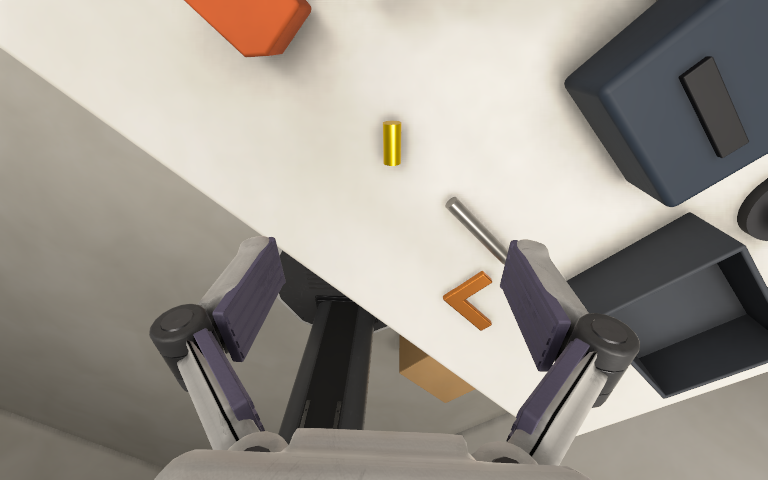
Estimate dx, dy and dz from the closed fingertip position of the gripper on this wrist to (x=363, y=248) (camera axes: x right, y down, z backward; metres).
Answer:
(-0.026, 0.000, -0.209)

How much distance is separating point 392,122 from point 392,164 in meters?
0.035

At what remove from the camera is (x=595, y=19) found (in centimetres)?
22.6

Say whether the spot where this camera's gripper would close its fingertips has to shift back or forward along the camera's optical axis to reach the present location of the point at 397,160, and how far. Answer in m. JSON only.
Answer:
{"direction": "forward", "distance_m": 0.139}

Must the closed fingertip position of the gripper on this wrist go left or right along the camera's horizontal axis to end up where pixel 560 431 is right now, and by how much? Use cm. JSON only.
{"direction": "right", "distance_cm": 3.7}

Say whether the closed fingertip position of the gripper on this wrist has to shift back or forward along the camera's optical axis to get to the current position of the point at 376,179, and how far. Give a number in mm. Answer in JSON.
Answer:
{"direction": "forward", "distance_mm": 165}

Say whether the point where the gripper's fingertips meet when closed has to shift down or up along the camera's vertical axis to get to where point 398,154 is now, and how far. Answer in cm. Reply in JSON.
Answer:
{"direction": "up", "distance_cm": 8.3}

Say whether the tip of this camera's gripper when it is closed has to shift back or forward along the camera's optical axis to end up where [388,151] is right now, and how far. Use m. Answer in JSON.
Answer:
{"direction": "forward", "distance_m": 0.134}

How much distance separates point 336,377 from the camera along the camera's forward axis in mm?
918

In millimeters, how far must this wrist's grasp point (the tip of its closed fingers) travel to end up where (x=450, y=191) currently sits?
187

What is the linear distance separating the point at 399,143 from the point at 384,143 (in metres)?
0.013

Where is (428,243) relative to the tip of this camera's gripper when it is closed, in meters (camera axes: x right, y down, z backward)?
(0.045, -0.005, -0.201)

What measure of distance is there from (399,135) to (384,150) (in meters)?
0.018

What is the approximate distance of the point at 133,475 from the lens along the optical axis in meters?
2.609

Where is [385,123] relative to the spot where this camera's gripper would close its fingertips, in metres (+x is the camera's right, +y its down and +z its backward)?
(-0.002, -0.106, -0.126)

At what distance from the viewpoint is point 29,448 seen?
2.312 meters

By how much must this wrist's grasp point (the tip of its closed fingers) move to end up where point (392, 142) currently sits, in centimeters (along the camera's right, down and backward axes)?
(0.4, -9.2, -12.9)

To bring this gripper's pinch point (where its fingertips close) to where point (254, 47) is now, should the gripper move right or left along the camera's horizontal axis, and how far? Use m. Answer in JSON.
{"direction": "left", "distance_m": 0.091}

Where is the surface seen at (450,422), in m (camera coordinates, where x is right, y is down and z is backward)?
(0.452, 1.241, -2.127)

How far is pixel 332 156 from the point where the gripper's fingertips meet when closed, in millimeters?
184
